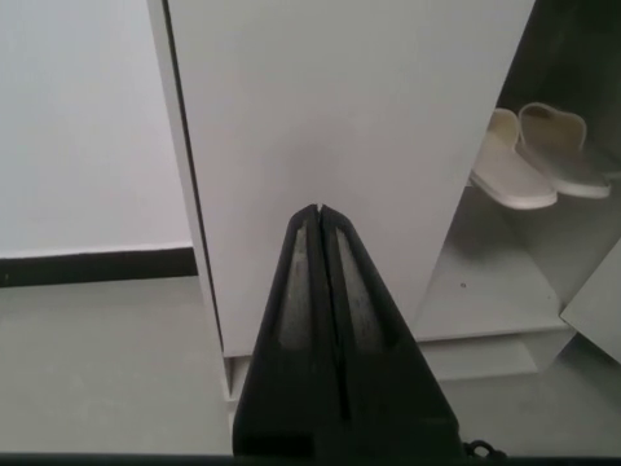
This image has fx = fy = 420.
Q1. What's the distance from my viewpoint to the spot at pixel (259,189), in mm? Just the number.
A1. 352

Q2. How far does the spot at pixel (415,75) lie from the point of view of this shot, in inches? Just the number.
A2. 12.2

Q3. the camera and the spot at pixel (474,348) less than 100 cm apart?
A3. yes

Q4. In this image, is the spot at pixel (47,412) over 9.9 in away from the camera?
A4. yes

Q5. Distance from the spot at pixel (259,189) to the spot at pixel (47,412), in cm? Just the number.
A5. 52.7

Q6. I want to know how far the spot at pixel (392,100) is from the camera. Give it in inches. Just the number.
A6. 12.6

